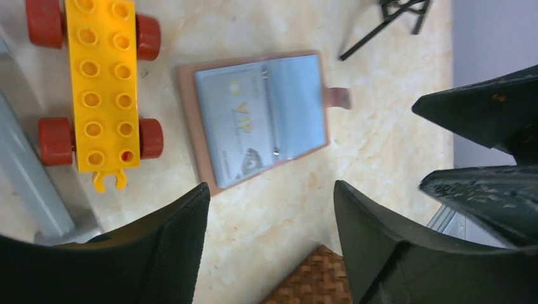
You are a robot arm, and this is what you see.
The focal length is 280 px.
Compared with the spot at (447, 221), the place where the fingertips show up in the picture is higher.
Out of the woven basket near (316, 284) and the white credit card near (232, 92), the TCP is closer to the white credit card.
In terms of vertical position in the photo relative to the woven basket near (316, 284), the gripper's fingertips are further up.
